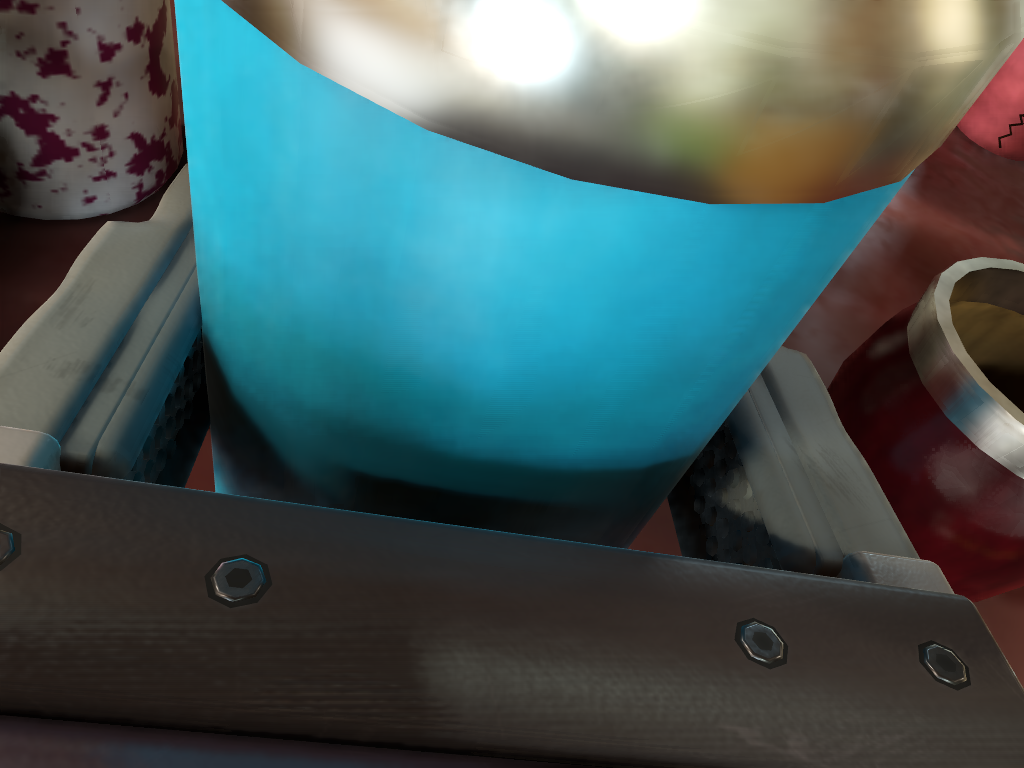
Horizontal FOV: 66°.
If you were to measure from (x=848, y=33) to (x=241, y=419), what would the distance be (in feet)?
0.259

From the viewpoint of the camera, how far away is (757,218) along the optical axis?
61 mm

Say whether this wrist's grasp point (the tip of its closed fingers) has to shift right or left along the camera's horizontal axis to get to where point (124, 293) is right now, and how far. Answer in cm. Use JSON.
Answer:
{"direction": "left", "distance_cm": 4.0}

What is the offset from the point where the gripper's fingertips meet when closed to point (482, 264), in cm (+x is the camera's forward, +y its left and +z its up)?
(-8.9, -0.6, -1.2)

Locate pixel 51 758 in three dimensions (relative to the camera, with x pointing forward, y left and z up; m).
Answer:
(0.047, 0.027, -0.022)

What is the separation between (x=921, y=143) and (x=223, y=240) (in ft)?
0.211

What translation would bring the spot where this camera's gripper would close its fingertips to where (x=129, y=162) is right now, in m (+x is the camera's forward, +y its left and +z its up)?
(0.169, 0.147, 0.069)

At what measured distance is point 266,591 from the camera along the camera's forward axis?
0.195ft

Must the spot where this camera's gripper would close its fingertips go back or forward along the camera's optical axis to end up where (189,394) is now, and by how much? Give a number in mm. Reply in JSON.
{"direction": "back", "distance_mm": 38}

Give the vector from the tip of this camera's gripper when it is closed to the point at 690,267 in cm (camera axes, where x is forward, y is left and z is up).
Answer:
(-8.8, -2.3, -1.2)

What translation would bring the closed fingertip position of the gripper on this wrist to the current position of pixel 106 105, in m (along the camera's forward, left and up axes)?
(0.145, 0.144, 0.083)

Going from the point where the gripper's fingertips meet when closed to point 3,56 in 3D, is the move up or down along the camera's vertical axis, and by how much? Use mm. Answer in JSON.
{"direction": "up", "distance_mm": 89}

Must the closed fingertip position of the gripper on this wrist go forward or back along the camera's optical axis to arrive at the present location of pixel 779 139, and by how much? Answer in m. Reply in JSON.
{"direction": "back", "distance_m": 0.098}

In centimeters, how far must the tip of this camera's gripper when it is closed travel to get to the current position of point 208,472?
16.2

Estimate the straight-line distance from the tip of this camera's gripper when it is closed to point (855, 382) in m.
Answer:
0.175

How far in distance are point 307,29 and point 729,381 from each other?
5.4 centimetres

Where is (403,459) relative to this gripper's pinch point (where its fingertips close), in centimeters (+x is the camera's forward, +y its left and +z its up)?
(-6.6, 0.3, -3.0)

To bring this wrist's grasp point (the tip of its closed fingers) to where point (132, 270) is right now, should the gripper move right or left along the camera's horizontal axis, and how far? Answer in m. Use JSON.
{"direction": "left", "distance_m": 0.040}

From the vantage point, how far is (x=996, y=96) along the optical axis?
55.5 cm

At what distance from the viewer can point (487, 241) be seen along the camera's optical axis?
0.201 ft
